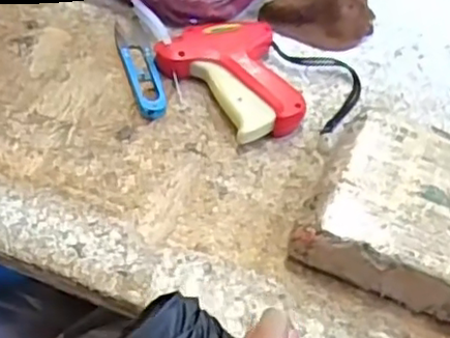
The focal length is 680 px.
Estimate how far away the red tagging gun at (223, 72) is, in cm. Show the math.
Edges: (199, 25), (254, 141)
Real size ~ 10.3 cm
Apparent size = sqrt((254 - 199)**2 + (141 - 25)**2) = 128 px
Distance from the camera = focal length * real size / apparent size = 680 * 10.3 / 128 = 54.7 cm
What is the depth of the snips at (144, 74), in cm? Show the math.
Edges: (118, 24), (152, 120)
Real size ~ 8.4 cm
Apparent size = sqrt((152 - 118)**2 + (120 - 24)**2) = 102 px
Distance from the camera = focal length * real size / apparent size = 680 * 8.4 / 102 = 56.0 cm
